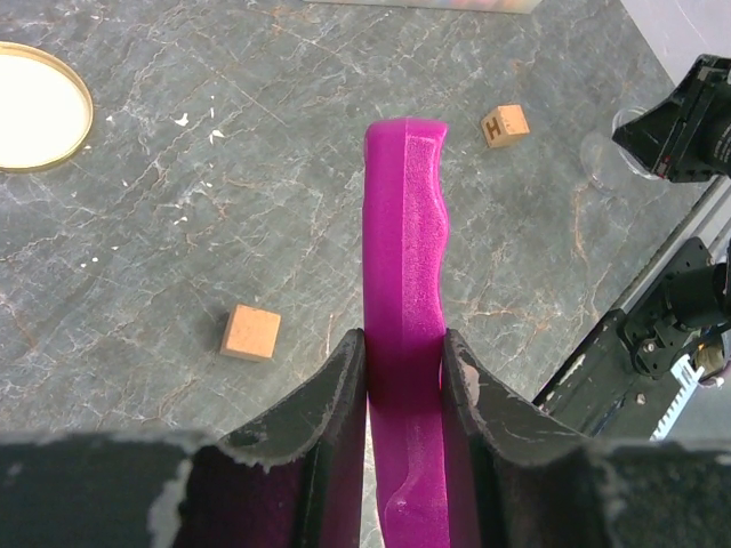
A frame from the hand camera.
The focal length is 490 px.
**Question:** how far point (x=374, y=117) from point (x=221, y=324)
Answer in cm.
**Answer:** Close to 22.3cm.

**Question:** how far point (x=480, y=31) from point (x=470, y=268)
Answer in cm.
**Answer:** Close to 26.9cm.

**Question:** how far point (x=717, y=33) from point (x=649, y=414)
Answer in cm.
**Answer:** Close to 51.6cm.

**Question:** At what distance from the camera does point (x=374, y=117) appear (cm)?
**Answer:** I'd say 43.9cm.

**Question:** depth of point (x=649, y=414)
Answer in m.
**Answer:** It's roughly 0.473m from the lens.

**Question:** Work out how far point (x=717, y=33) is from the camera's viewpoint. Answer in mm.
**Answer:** The depth is 610mm.

